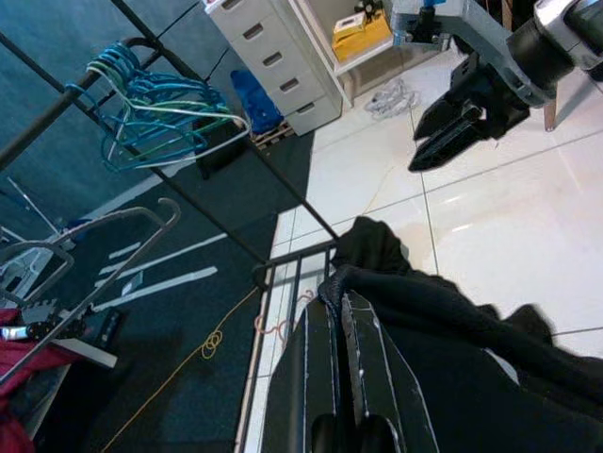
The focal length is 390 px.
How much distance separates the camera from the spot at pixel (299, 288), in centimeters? 136.6 centimeters.
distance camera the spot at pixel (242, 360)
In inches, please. 50.7 inches from the camera.
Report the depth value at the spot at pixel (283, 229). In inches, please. Somewhere near 66.6 inches.
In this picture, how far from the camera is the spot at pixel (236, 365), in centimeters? It's 128.4 centimeters away.
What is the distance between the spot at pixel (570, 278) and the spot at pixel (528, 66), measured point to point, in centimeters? 83.3 centimeters
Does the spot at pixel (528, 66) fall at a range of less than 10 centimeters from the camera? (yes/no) no
